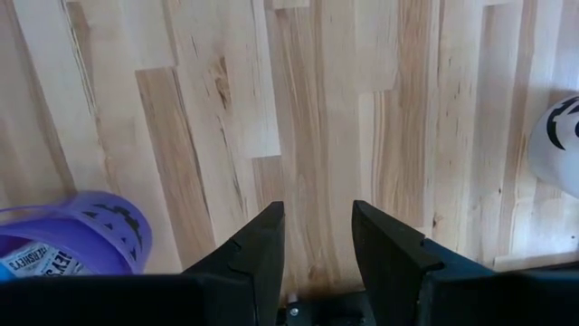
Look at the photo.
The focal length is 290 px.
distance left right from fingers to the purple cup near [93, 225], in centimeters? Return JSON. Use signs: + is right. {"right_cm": -17.9}
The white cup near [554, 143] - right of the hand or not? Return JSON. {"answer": true}
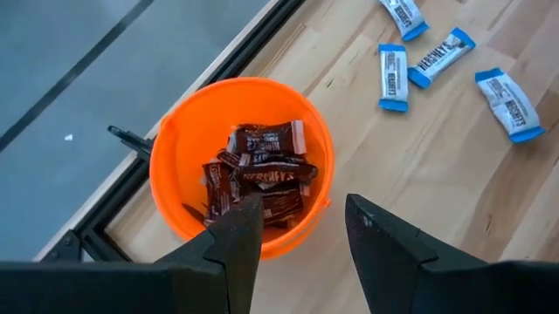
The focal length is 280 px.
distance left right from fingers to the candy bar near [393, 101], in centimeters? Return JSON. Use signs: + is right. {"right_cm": 12.2}
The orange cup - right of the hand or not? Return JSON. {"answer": false}
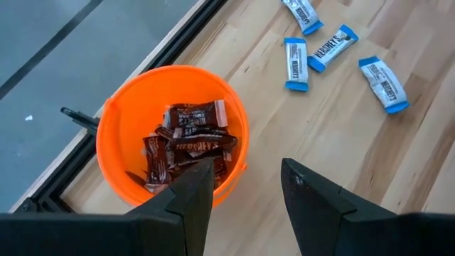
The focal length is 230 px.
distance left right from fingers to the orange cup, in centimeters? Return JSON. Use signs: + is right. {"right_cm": -7.4}
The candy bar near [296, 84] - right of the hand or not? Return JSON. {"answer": true}
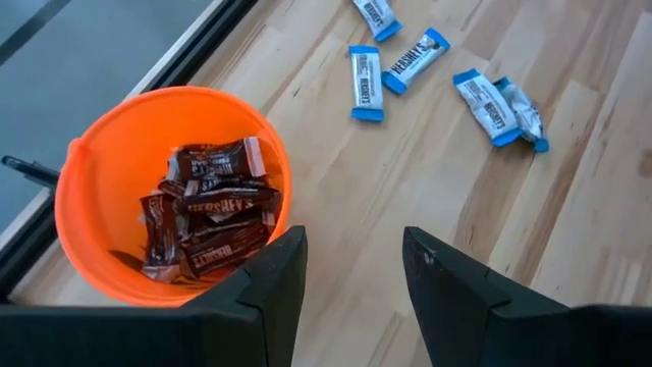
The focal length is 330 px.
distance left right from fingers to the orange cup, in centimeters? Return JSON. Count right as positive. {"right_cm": -12.9}
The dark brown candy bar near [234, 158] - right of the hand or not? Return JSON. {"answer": false}
